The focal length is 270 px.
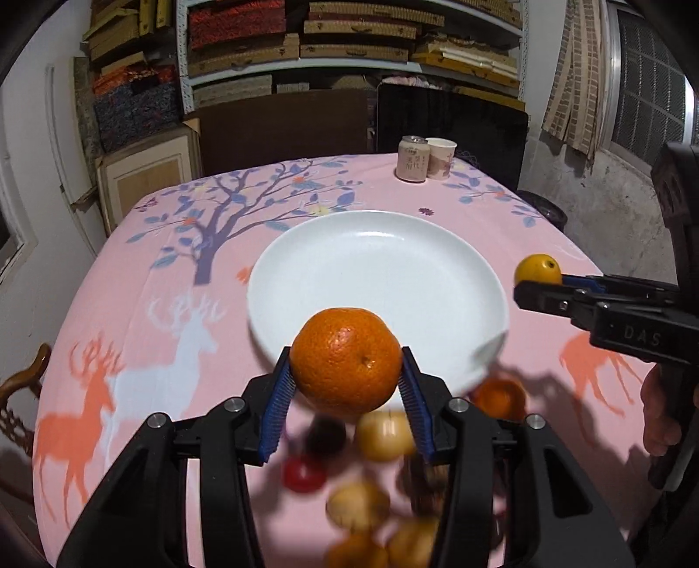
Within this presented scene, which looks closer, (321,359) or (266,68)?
(321,359)

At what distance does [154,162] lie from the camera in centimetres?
96.5

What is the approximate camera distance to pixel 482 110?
1100 mm

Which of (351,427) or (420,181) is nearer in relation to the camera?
(351,427)

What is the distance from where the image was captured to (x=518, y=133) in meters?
1.204

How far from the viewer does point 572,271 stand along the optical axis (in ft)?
1.054

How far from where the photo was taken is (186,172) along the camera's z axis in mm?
1047

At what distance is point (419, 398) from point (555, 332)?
0.279m

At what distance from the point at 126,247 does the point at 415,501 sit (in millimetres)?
522

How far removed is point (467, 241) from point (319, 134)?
1087 millimetres

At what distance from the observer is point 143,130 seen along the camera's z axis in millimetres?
943

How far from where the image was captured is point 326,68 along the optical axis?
3.324 feet

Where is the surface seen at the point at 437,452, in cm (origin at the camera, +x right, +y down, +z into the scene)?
(2.6, 4.6, 6.2)

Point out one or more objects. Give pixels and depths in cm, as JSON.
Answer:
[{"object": "pink deer-print tablecloth", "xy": [144, 315], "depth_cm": 25.0}, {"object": "paper cup", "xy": [440, 157], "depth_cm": 49.9}, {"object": "drink can", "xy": [412, 159], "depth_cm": 48.5}, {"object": "deep orange mandarin", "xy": [345, 360], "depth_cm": 9.5}, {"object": "white plate", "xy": [371, 261], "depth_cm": 31.8}]

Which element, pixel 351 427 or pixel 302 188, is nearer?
pixel 351 427

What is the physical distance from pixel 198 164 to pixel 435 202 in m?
1.140

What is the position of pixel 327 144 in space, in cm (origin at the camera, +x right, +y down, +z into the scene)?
(-8.8, -71.1, 119.7)

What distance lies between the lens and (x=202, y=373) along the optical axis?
8.37 inches
